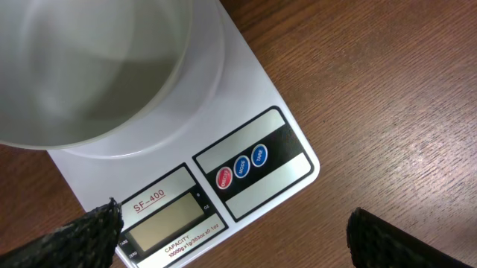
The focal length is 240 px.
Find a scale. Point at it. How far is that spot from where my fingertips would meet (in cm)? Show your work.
Where the fingertips would meet: pixel (236, 219), depth ≈ 9.5 cm
Scale: pixel (203, 164), depth ≈ 16.5 cm
Forward = object depth - fingertip depth = 16.5 - 9.5 = 7.0 cm
Right of the fingertips ≈ -2.4 cm
Down from the fingertips ≈ -1.3 cm
Total distance = √(forward² + right² + down²) = √(7.0² + (-2.4)² + (-1.3)²) = 7.5 cm
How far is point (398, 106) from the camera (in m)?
0.192
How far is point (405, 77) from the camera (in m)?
0.193
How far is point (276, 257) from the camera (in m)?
0.186
